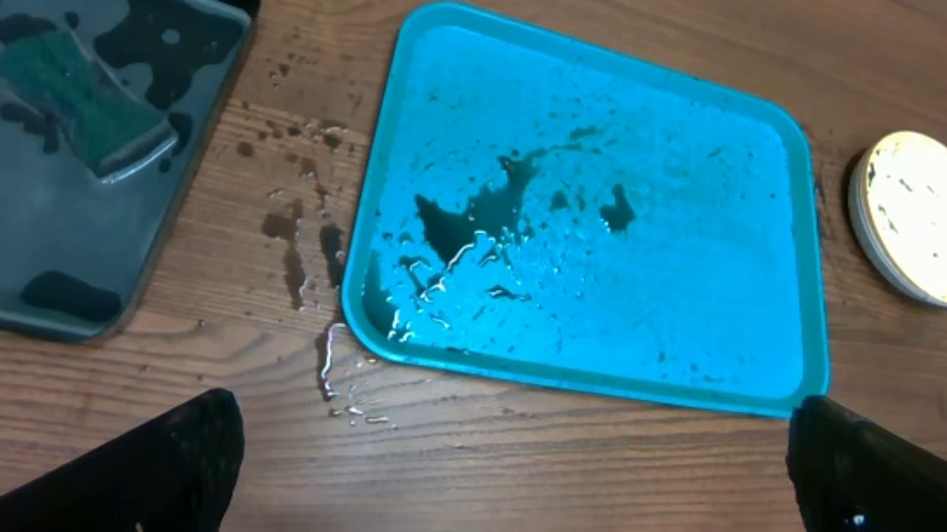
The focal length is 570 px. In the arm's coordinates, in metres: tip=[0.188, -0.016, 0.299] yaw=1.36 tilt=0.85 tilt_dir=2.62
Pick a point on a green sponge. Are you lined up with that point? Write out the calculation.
Green sponge: at (86, 87)
Going straight down, the gripper lands at: (357, 420)
Error right in the image ≈ -0.196 m
Error up in the image ≈ 0.205 m
Image right, in the arm's axes = (cos(yaw), sin(yaw)) = (cos(1.36), sin(1.36)) = (0.209, 0.978)
Image up, in the arm's axes = (-sin(yaw), cos(yaw)) = (-0.978, 0.209)
Move = error right · image right + error up · image up = -0.196 · (0.209, 0.978) + 0.205 · (-0.978, 0.209) = (-0.241, -0.149) m
Target = tip + move = (0.188, -0.016) + (-0.241, -0.149) = (-0.053, -0.165) m
Distance to move = √((-0.241)² + (-0.149)²) = 0.283 m
Lined up (within 0.02 m)? 0.283 ≥ 0.02, so no
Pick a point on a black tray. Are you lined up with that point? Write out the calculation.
Black tray: at (11, 279)
Going straight down, the gripper lands at: (357, 420)
Error right in the image ≈ -0.206 m
Error up in the image ≈ 0.075 m
Image right, in the arm's axes = (cos(yaw), sin(yaw)) = (cos(1.36), sin(1.36)) = (0.209, 0.978)
Image up, in the arm's axes = (-sin(yaw), cos(yaw)) = (-0.978, 0.209)
Move = error right · image right + error up · image up = -0.206 · (0.209, 0.978) + 0.075 · (-0.978, 0.209) = (-0.116, -0.186) m
Target = tip + move = (0.188, -0.016) + (-0.116, -0.186) = (0.072, -0.202) m
Distance to move = √((-0.116)² + (-0.186)²) = 0.219 m
Lined up (within 0.02 m)? 0.219 ≥ 0.02, so no
